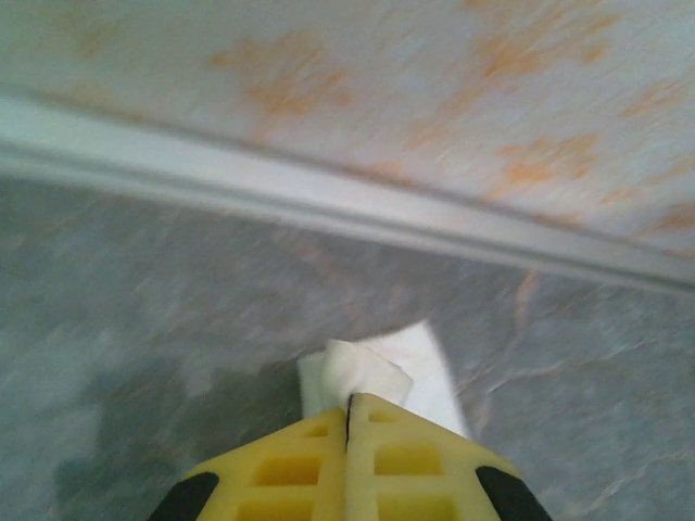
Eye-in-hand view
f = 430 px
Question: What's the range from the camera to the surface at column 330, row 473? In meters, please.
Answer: Its depth is about 0.063 m.

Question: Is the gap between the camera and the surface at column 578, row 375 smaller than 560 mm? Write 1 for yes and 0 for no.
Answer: 1

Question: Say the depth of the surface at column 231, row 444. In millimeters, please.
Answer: Estimated at 161 mm.

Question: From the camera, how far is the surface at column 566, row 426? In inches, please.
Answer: Depth: 9.1 in.

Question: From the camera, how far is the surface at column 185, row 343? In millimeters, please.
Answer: Looks like 164 mm.

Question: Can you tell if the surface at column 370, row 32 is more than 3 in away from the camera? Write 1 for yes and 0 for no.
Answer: 1

